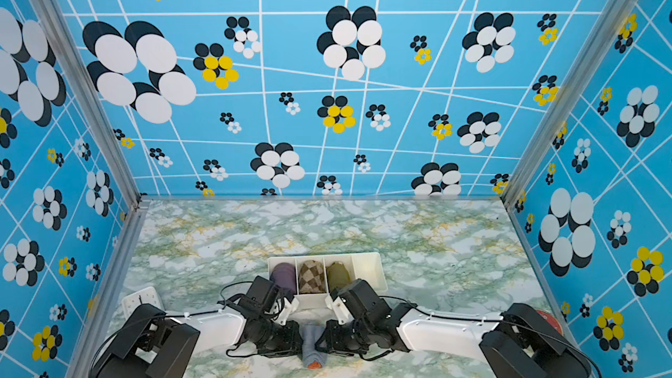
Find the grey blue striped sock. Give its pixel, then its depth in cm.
(313, 359), 86.0 cm
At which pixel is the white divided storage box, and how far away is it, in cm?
(312, 279), 97.5 cm
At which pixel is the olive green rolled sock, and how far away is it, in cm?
(337, 274), 99.0 cm
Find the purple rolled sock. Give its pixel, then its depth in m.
(283, 274), 0.997 m
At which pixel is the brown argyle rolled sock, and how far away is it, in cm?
(311, 273), 98.2 cm
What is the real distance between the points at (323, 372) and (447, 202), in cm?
66.7
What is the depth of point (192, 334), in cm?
49.9
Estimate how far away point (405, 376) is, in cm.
88.0
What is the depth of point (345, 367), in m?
0.894
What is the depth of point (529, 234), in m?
1.185
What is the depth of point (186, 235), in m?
1.136
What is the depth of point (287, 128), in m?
1.080
